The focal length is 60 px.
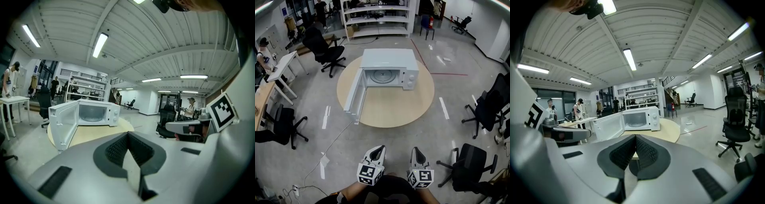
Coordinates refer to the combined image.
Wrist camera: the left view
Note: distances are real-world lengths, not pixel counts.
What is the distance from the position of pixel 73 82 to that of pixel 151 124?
179.14 inches

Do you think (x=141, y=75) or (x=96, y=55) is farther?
(x=141, y=75)

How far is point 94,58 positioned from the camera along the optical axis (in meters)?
2.398

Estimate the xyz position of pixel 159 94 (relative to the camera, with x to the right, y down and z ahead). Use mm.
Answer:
(3126, -698, 5349)

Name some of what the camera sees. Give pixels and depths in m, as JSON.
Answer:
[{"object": "microwave", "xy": [98, 112], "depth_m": 0.780}]

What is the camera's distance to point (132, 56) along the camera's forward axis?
2132 mm

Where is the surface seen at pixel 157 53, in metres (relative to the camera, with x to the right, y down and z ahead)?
(1.063, -1.720, 1.646)

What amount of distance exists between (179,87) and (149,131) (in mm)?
4520

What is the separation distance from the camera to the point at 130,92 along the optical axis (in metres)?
5.918

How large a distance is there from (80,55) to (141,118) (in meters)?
5.167

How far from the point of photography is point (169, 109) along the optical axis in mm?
1600

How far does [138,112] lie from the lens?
18.452 ft

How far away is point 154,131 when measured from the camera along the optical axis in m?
2.296

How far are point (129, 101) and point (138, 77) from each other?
8.700ft

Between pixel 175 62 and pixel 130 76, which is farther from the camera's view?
pixel 130 76

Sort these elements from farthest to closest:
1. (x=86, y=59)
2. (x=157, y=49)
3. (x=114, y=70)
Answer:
1. (x=114, y=70)
2. (x=86, y=59)
3. (x=157, y=49)

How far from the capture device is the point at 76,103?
41.5 cm

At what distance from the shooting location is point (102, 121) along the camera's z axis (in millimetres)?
655
